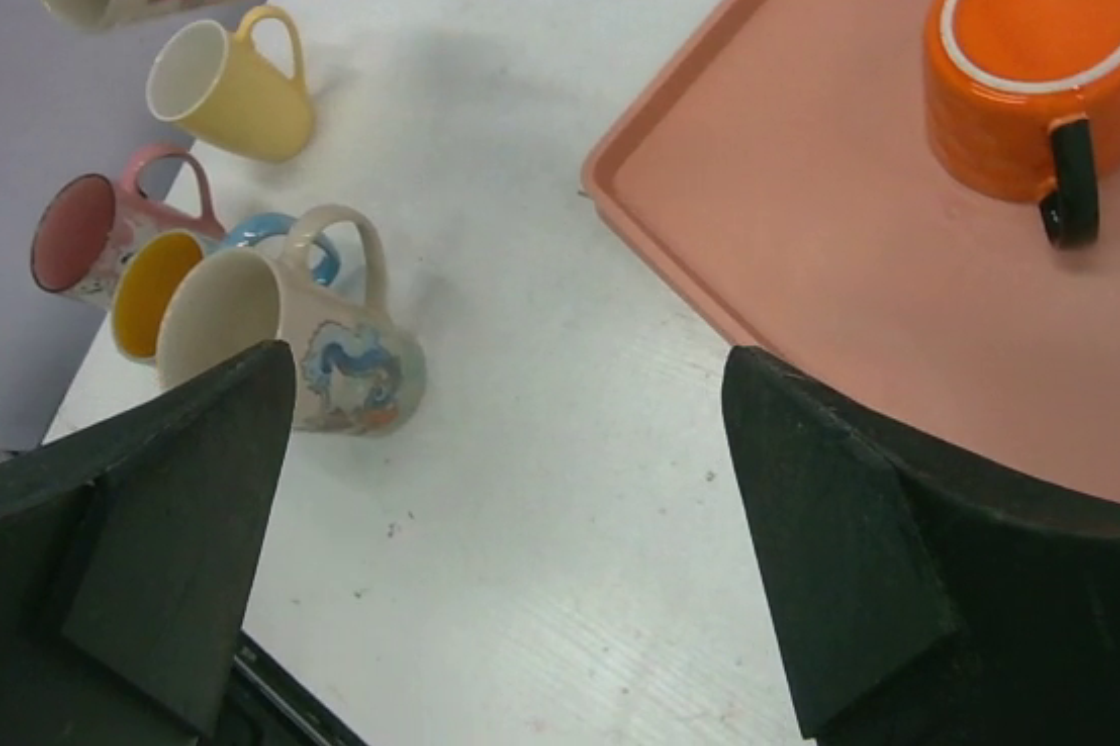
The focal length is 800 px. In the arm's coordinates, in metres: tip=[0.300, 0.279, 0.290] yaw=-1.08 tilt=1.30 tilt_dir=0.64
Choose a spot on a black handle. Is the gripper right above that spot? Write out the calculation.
Black handle: pixel (1068, 209)
Spot straight below the gripper: (790, 498)
Gap right in the image ~ 0.131 m
Gap up in the image ~ 0.099 m
Image right, in the arm's axes = (cos(yaw), sin(yaw)) = (cos(-1.08), sin(-1.08)) = (0.471, -0.882)
Image up, in the arm's axes = (-sin(yaw), cos(yaw)) = (0.882, 0.471)
Move = gap right * image right + gap up * image up = 0.131 * (0.471, -0.882) + 0.099 * (0.882, 0.471) = (0.149, -0.069) m
New position = tip + move = (0.300, 0.279) + (0.149, -0.069) = (0.449, 0.210) m
Length of the move = sqrt(0.149**2 + (-0.069)**2) = 0.164 m
Lined up (within 0.02 m)? 0.164 >= 0.02, so no
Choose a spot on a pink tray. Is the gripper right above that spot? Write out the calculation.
Pink tray: pixel (767, 174)
Spot straight below the gripper: (790, 498)
Gap right in the image ~ 0.010 m (as if seen from straight overhead; perspective puts the point's pixel left of the landing spot)
Gap up in the image ~ 0.168 m
Image right, in the arm's axes = (cos(yaw), sin(yaw)) = (cos(-1.08), sin(-1.08)) = (0.471, -0.882)
Image up, in the arm's axes = (-sin(yaw), cos(yaw)) = (0.882, 0.471)
Move = gap right * image right + gap up * image up = 0.010 * (0.471, -0.882) + 0.168 * (0.882, 0.471) = (0.153, 0.070) m
New position = tip + move = (0.300, 0.279) + (0.153, 0.070) = (0.453, 0.349) m
Length of the move = sqrt(0.153**2 + 0.070**2) = 0.168 m
Lined up (within 0.02 m)? 0.168 >= 0.02, so no
